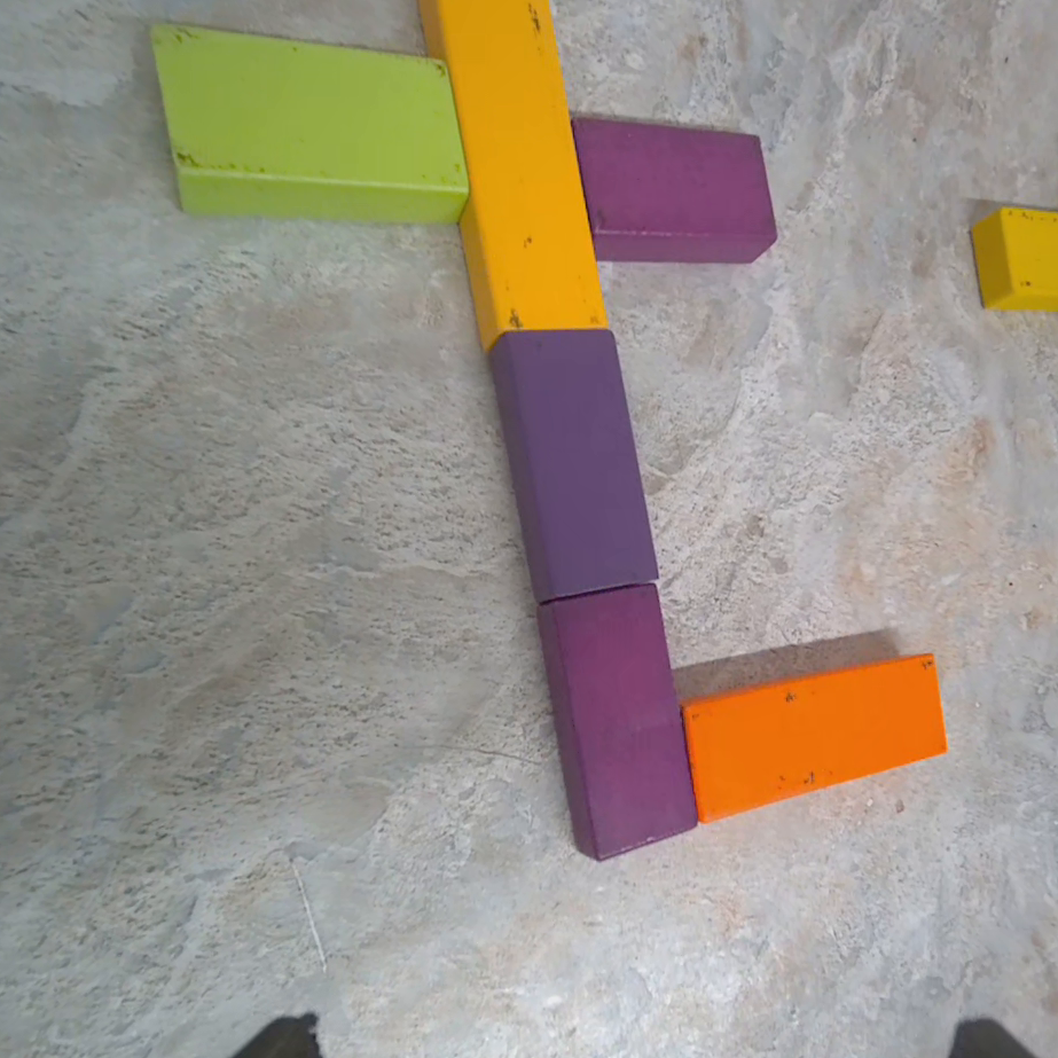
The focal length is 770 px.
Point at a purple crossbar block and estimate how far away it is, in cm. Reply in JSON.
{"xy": [559, 382], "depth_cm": 18.1}
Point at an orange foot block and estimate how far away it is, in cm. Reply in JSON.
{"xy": [781, 739], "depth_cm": 20.0}
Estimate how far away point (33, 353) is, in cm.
14.9
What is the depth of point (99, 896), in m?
0.146
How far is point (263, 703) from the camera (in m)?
0.161
